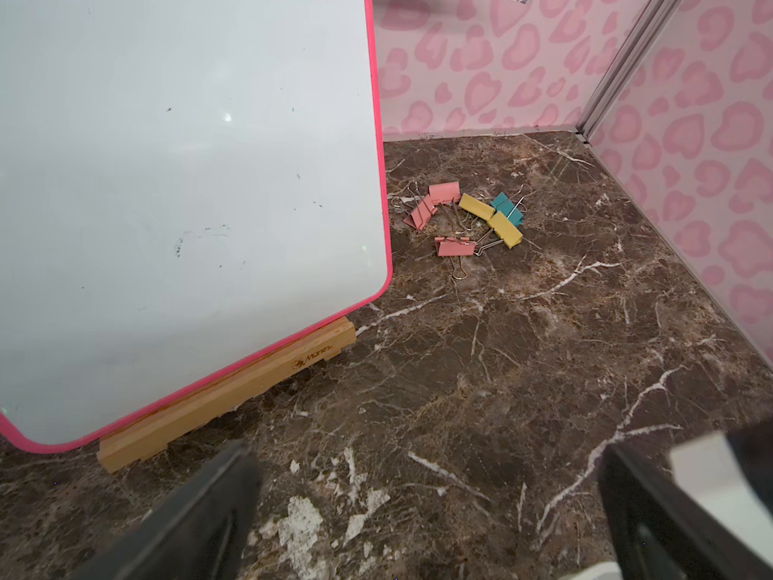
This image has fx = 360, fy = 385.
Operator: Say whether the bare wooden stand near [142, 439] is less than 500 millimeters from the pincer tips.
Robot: yes
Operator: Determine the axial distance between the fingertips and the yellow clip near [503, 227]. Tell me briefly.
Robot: Around 413 millimeters to go.
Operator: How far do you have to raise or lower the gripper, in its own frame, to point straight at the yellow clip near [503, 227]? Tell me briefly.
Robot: Shift 110 millimeters down.
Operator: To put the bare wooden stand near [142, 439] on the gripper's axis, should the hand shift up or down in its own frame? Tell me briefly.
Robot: You'd move down.
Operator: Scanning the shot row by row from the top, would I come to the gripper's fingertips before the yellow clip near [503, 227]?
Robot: No.
